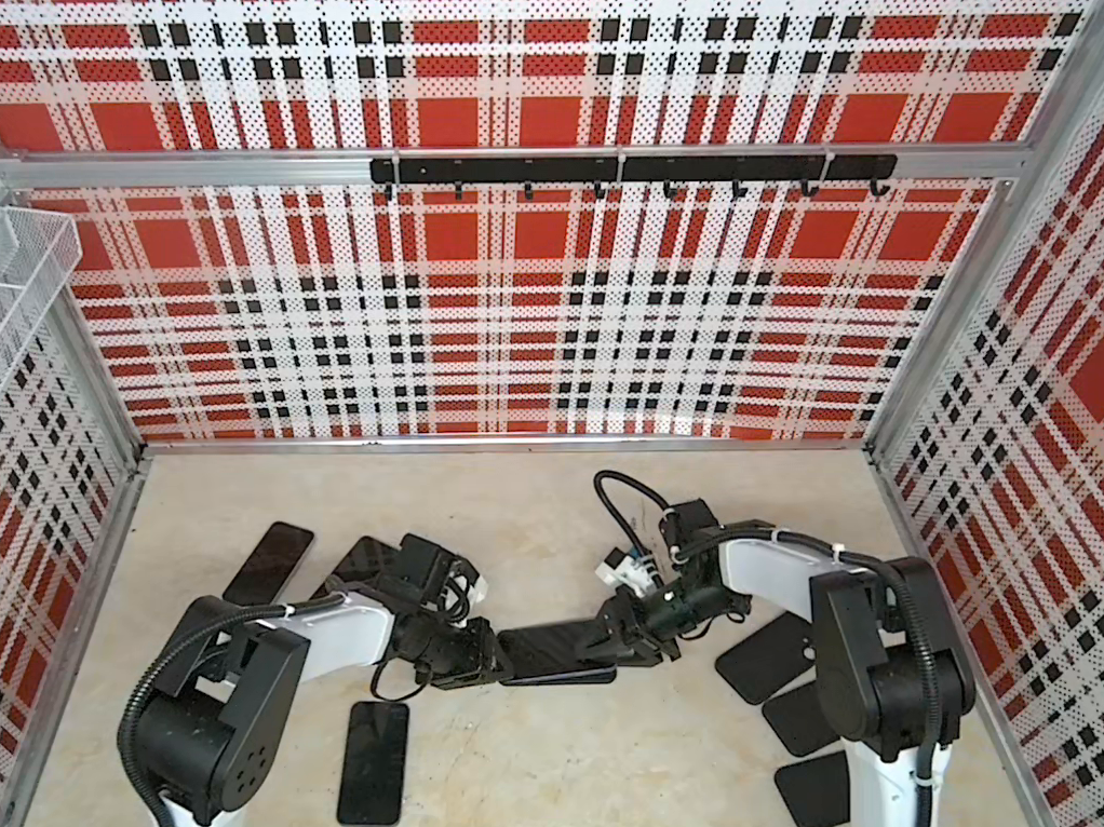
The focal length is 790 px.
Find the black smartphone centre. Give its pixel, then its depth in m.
(371, 794), 0.883 m
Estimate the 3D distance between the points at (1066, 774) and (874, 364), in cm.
59.2
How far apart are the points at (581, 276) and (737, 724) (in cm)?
60.9
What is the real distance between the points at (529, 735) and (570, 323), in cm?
57.6
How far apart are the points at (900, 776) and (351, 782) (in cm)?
55.2
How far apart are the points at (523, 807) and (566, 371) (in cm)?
63.8
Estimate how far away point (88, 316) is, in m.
1.08
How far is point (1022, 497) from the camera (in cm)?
96.4
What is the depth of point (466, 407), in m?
1.26
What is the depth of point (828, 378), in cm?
119.3
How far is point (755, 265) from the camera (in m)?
1.05
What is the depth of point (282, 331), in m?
1.13
